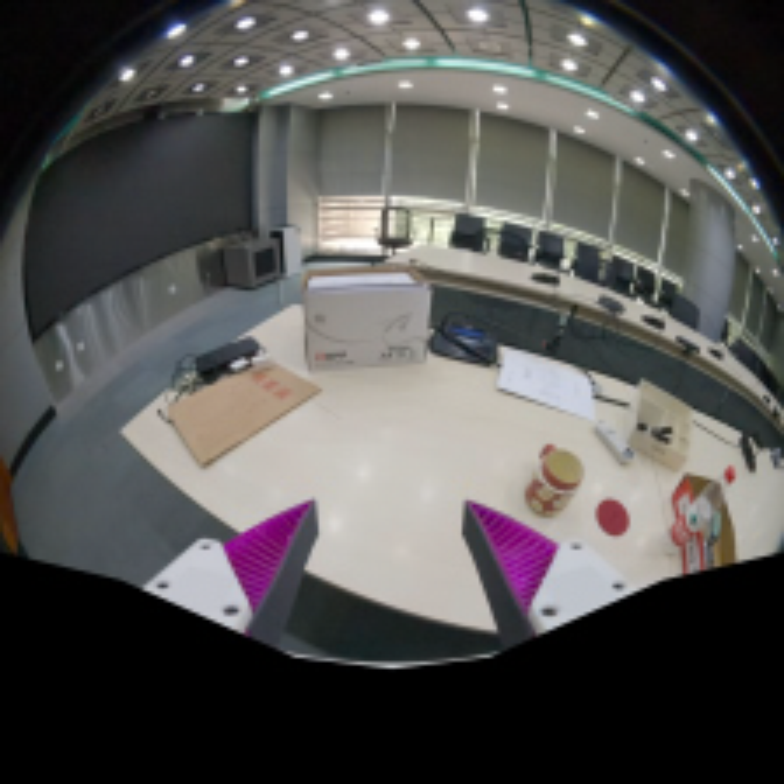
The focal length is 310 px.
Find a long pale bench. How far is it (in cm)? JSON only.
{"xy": [386, 456], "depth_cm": 57.5}
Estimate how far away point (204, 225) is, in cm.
277.1
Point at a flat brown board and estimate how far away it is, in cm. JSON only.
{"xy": [243, 411], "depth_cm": 64.2}
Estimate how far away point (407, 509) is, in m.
0.482
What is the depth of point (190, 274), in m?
2.978
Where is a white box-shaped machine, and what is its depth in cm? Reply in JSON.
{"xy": [365, 323], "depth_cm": 74.0}
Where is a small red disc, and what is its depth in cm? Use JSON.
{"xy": [614, 516], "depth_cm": 44.3}
